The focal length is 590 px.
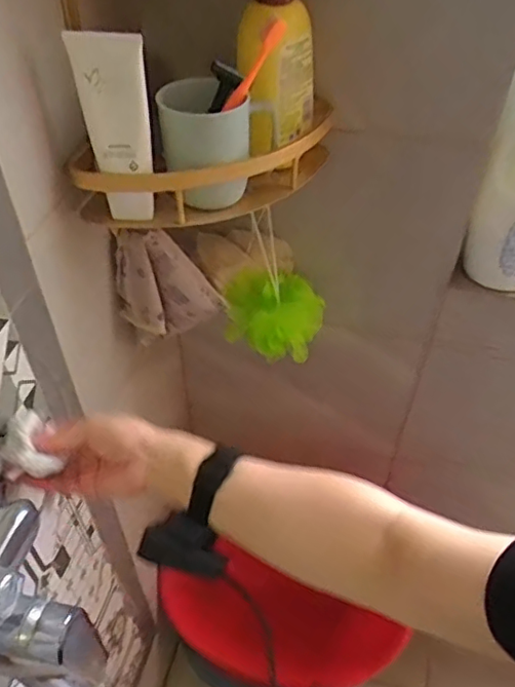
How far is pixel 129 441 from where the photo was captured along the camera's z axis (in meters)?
0.51

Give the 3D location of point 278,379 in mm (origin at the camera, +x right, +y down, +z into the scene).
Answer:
(37, 63, 1028)

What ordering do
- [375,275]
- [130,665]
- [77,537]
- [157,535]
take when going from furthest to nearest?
[130,665] → [375,275] → [77,537] → [157,535]

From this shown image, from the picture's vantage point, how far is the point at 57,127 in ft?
1.78

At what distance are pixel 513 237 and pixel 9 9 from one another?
1.874 ft

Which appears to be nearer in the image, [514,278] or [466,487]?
[514,278]

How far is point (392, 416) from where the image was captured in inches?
41.65

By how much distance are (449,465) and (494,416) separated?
0.560 feet

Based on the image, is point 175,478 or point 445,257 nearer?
point 175,478

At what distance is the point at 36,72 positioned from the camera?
0.51 meters

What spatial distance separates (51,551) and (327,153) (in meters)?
0.55

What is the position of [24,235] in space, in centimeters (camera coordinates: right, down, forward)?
(-19.9, -9.1, 52.8)

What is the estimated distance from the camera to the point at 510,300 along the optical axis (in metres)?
0.79

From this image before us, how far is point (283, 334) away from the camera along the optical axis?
0.77 meters

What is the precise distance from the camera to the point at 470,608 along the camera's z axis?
13.16 inches

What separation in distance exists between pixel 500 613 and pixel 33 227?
46.9cm

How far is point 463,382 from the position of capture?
948 mm

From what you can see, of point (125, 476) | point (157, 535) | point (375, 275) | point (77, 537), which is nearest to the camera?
point (157, 535)

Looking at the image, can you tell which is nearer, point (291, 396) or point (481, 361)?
point (481, 361)

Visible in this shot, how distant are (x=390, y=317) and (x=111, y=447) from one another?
1.601 ft

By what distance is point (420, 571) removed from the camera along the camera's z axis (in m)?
0.37

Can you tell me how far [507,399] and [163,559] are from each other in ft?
2.30

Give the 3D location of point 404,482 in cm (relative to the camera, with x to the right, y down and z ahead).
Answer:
(30.1, 28.4, 118.5)
